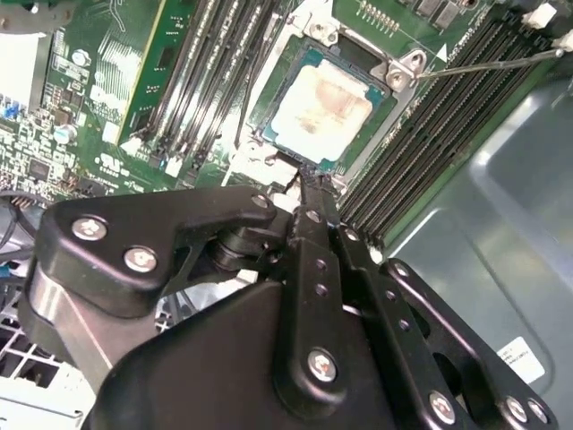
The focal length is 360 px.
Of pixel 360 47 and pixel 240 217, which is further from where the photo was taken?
pixel 360 47

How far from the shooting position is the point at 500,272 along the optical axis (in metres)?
0.159

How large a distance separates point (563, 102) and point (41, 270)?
22.0 cm

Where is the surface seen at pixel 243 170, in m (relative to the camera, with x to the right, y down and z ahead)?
(-0.024, -0.024, 0.204)

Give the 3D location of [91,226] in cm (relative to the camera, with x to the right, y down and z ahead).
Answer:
(-3.8, 0.3, 7.0)

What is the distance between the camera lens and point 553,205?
0.501 ft

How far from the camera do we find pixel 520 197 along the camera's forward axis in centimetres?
16.9

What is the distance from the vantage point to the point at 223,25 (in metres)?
0.169

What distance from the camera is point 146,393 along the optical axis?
0.051 meters

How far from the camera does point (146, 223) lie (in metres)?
0.079

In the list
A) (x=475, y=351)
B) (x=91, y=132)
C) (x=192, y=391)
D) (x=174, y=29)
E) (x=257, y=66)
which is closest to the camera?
(x=192, y=391)

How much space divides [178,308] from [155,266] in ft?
0.537

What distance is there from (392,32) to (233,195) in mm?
123

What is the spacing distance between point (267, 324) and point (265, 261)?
0.041 m

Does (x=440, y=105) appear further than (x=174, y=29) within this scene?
Yes

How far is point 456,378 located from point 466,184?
0.137m

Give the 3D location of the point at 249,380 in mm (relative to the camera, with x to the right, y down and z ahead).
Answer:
(-6, 28, 60)

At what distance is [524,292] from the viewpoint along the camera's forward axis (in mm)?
146

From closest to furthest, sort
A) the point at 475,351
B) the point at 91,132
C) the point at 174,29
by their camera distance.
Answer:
the point at 475,351 → the point at 174,29 → the point at 91,132

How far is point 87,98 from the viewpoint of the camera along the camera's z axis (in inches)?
7.49

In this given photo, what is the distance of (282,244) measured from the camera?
0.114 metres

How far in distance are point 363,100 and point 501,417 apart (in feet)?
0.481

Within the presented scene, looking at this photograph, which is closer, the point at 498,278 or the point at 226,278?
the point at 226,278
